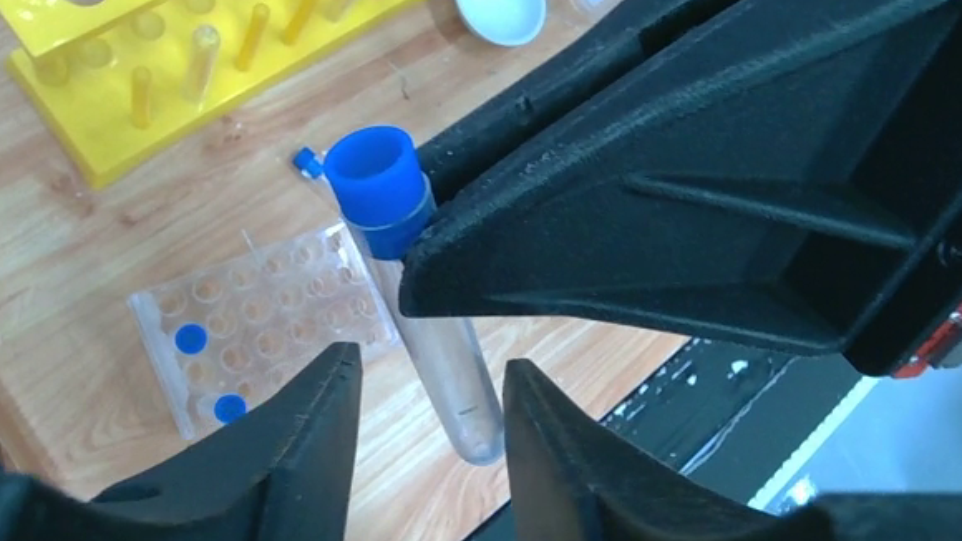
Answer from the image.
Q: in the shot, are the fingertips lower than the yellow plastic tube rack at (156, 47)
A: yes
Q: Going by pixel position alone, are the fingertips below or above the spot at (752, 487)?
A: above
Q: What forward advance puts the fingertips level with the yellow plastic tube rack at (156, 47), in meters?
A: 0.251m
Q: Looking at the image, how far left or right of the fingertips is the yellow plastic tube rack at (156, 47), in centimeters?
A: 15.0cm to the left
